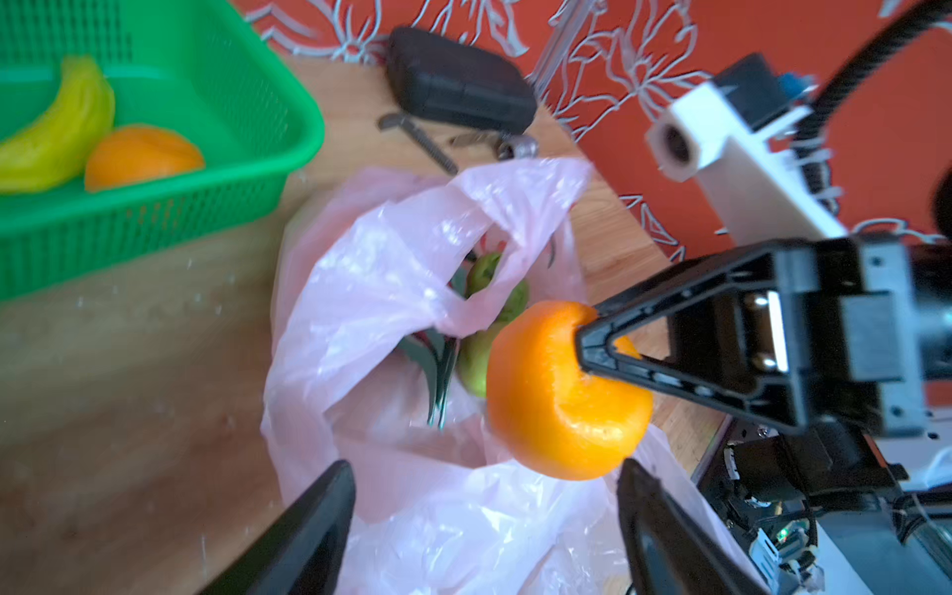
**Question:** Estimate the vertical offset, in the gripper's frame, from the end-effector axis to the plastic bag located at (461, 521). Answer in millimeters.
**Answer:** Down 115 millimeters.

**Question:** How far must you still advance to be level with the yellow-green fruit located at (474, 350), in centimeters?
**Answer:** 17.9 centimeters.

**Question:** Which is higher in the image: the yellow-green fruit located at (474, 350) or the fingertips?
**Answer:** The yellow-green fruit located at (474, 350).

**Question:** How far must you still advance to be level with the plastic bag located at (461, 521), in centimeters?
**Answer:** 5.6 centimeters.

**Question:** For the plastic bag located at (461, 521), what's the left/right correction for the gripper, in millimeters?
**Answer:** Left 11 millimeters.

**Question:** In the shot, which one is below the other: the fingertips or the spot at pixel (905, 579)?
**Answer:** The spot at pixel (905, 579).

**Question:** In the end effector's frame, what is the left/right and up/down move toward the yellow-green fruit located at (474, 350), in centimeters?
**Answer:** Left 0.5 centimeters, then down 9.1 centimeters.

